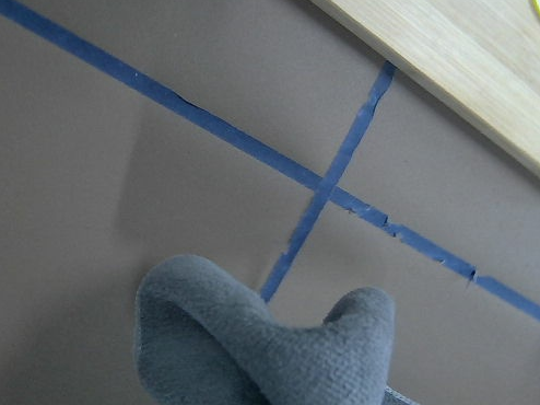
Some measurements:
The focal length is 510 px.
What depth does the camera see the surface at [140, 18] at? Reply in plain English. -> Estimated at 27.4 cm.
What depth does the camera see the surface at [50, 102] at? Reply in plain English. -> Estimated at 27.1 cm.
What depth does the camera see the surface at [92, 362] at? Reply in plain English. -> Estimated at 29.7 cm.
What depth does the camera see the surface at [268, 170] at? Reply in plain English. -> Estimated at 30.1 cm.
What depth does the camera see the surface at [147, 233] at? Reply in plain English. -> Estimated at 29.2 cm.
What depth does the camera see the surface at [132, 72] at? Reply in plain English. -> Estimated at 27.7 cm.
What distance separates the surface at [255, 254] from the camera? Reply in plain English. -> The depth is 30.7 cm.
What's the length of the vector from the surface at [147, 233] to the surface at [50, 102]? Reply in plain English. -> It's about 8.5 cm.
